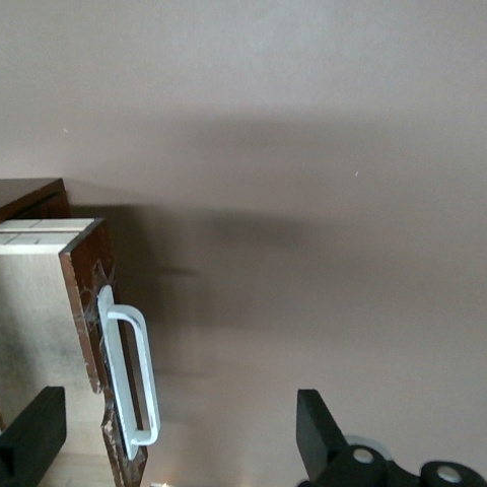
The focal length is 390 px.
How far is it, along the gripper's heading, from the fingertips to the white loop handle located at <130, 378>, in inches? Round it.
Something like 10 in.
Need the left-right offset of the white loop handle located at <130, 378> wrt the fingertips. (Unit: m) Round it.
Looks like 0.07 m to the left.
